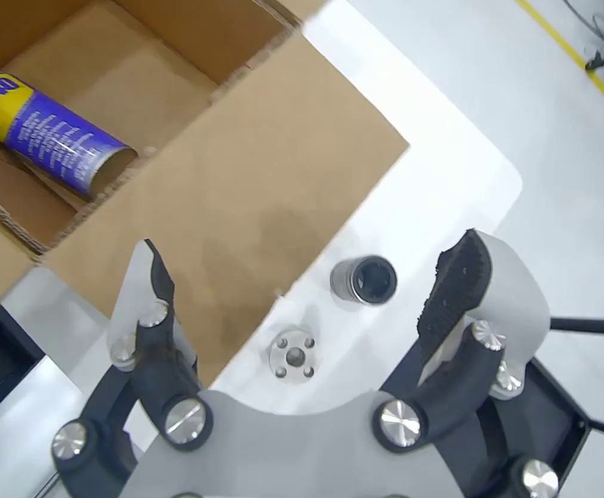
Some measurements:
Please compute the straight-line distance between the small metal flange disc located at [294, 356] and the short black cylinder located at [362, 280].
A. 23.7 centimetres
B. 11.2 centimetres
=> B. 11.2 centimetres
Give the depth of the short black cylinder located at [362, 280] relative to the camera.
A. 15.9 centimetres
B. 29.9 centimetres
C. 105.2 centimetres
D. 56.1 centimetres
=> B. 29.9 centimetres
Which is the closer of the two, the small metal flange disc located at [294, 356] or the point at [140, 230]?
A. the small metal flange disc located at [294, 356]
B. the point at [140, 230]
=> B. the point at [140, 230]
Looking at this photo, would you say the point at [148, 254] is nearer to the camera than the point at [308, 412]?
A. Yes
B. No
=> A. Yes
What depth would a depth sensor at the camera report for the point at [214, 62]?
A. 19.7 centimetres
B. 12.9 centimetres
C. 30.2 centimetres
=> C. 30.2 centimetres
